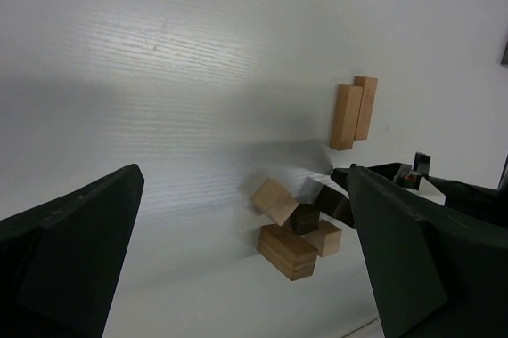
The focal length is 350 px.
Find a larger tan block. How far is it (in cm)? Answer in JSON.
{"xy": [274, 199], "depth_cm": 34.2}
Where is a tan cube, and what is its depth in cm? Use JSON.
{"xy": [327, 238], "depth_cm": 40.2}
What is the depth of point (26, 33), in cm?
21.4
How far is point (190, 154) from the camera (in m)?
0.302
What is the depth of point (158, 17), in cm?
25.8
